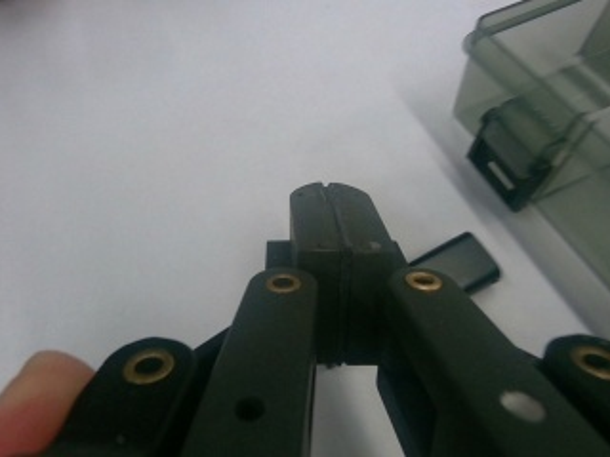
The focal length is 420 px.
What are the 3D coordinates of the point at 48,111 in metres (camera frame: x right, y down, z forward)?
(-0.118, -0.054, 0.187)

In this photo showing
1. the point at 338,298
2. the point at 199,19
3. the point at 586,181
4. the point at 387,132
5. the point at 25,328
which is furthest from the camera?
the point at 199,19

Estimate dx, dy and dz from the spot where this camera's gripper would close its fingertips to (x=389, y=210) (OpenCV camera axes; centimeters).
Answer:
(2.4, -1.3, 3.7)

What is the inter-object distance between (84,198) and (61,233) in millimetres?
16

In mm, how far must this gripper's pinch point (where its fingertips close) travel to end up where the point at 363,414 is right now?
48

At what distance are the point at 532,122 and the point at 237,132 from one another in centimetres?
10.7

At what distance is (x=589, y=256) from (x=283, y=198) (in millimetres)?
102

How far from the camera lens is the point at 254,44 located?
19.6 centimetres

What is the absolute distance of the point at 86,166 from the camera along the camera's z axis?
0.169 meters

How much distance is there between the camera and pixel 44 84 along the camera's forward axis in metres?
0.196

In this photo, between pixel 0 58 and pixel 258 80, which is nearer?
pixel 258 80

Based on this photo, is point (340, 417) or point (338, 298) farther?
point (340, 417)

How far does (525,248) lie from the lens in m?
0.139

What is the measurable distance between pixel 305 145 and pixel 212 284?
6.6 cm

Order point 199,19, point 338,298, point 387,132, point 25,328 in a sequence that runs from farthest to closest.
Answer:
1. point 199,19
2. point 387,132
3. point 25,328
4. point 338,298

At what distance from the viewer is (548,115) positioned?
11.8 cm

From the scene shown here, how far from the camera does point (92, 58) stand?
20.3 centimetres

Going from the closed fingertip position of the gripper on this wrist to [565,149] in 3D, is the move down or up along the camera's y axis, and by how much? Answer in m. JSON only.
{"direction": "up", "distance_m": 0.029}

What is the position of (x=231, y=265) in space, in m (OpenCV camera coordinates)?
(-0.025, 0.013, 0.143)

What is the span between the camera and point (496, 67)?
129 mm

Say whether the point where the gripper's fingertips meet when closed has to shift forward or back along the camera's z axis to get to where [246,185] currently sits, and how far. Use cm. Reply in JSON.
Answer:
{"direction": "forward", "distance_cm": 4.6}

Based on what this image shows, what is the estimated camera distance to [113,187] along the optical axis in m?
0.163

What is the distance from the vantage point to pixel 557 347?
0.198ft

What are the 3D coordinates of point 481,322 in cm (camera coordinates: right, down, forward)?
(2.7, 1.4, 6.3)

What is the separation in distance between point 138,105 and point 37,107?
0.164 feet

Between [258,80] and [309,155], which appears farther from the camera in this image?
[258,80]

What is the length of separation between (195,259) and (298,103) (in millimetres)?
80
